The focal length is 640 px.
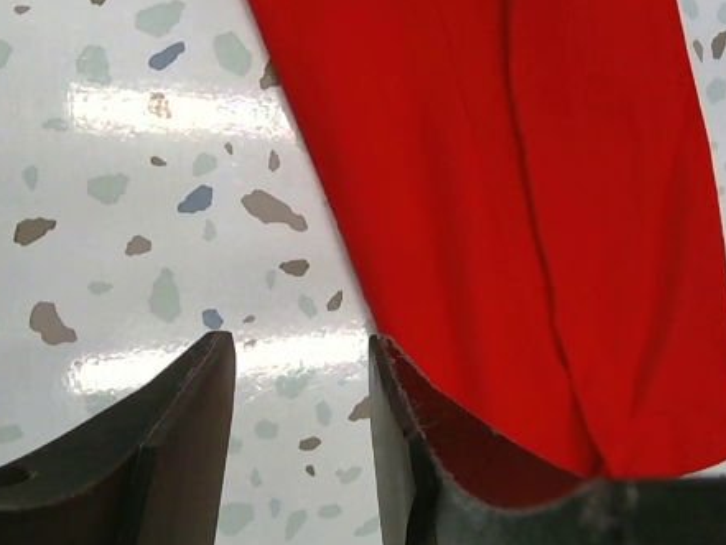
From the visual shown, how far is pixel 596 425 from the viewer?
13.89 inches

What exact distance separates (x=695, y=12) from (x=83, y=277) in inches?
14.50

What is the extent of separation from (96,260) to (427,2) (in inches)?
7.25

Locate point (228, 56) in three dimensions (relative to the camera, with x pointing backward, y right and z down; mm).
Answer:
(-255, -55, -88)

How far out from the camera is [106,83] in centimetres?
23.5

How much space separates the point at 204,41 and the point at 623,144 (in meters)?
0.231

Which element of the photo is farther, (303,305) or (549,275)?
(549,275)

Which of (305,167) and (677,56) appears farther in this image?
(677,56)

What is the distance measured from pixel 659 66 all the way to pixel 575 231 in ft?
0.356

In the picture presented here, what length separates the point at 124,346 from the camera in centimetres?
24.9

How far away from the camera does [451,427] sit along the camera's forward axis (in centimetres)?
9.1

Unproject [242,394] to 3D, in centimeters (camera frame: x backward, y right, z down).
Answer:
(-27.4, -5.1, 5.2)

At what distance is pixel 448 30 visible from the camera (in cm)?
29.6

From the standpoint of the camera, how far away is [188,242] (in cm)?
25.6

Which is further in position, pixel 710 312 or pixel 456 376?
pixel 710 312

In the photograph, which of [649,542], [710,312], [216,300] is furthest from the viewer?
[710,312]

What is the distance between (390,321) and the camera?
297 mm

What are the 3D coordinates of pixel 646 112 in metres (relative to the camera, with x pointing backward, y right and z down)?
(-0.358, 0.158, -0.089)

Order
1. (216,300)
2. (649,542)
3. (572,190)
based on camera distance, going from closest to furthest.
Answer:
(649,542)
(216,300)
(572,190)

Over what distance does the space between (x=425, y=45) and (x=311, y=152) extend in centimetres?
7.4

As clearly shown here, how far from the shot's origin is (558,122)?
33.2 cm

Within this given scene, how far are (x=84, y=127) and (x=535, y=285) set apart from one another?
0.741 feet

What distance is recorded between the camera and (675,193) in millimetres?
373
